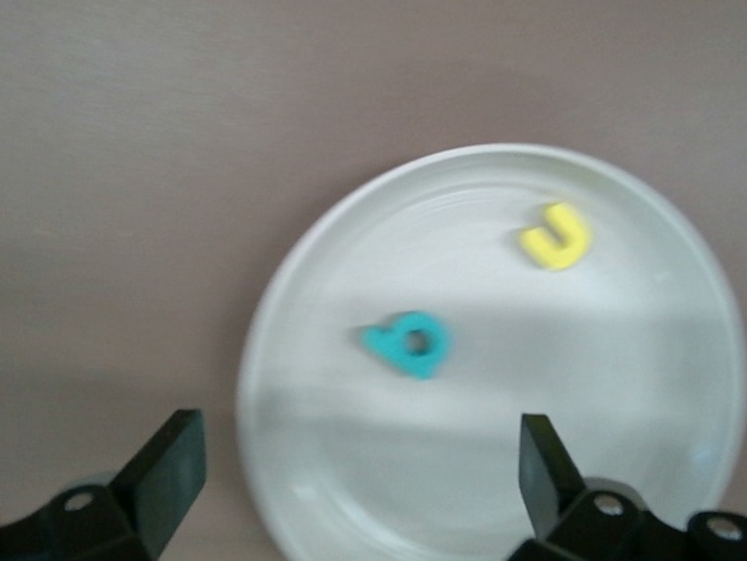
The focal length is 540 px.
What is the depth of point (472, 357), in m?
0.23
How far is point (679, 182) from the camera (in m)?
0.24
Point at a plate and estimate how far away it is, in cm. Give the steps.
Pixel: (621, 451)
Edge pixels: (245, 352), (746, 352)
Size in the image = 746 - 245 = 501 px
Real size ≈ 19.8 cm
Distance from the camera = focal length * real size / size in the image = 540 * 19.8 / 501 = 21.3 cm
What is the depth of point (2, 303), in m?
0.21
